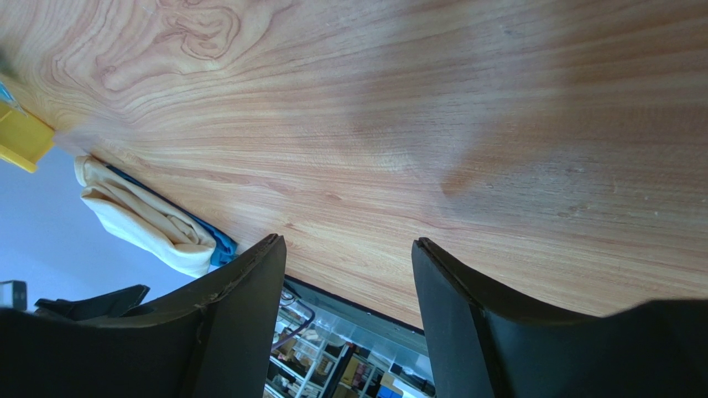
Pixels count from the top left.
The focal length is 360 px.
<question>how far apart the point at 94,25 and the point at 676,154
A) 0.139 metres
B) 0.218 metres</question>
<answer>B</answer>
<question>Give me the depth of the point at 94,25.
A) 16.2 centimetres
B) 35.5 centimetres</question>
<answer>A</answer>
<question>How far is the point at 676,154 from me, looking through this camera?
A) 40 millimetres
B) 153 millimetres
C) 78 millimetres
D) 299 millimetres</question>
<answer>C</answer>
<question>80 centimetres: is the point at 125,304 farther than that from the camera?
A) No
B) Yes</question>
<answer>A</answer>
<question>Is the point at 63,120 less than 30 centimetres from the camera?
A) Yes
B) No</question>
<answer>B</answer>
